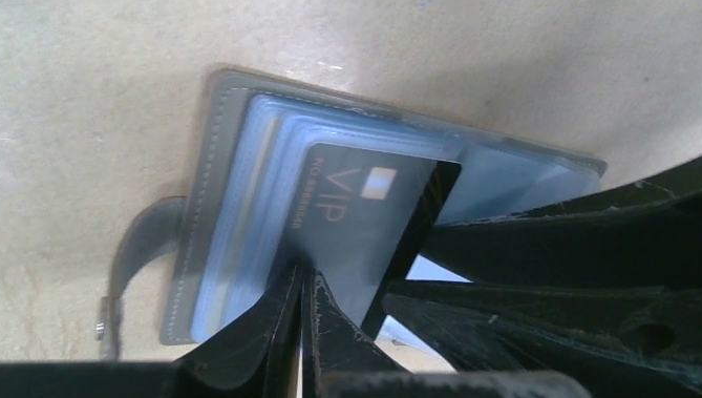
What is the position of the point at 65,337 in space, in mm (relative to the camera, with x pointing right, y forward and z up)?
(-97, 147, -47)

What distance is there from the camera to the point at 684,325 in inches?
3.62

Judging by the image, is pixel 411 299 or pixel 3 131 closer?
pixel 3 131

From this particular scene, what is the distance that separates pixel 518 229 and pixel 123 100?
122mm

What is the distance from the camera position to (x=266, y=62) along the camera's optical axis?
121 mm

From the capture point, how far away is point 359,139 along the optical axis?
0.433 feet

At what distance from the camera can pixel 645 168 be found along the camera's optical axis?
0.674 feet

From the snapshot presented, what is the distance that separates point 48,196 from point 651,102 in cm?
21.4

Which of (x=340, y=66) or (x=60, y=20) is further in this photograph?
(x=340, y=66)

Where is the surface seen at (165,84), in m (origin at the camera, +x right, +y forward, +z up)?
(-0.048, 0.114, 0.030)

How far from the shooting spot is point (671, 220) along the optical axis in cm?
12.0

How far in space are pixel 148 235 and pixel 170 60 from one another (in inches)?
2.17

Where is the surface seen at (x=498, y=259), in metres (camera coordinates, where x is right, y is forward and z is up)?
(0.050, 0.156, -0.021)

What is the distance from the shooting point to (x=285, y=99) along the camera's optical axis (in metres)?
0.126

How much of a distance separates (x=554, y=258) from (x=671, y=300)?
4.8 cm

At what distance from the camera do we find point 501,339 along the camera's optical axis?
0.122 metres

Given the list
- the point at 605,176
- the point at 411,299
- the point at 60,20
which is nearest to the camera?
the point at 60,20

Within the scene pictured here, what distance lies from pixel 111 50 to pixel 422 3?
83 mm

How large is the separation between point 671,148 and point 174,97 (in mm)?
206

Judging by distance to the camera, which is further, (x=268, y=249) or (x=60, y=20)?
(x=268, y=249)

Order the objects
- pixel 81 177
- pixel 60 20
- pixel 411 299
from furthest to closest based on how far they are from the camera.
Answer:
pixel 411 299
pixel 81 177
pixel 60 20

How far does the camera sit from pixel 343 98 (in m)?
0.135

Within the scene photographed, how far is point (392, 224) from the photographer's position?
151 millimetres
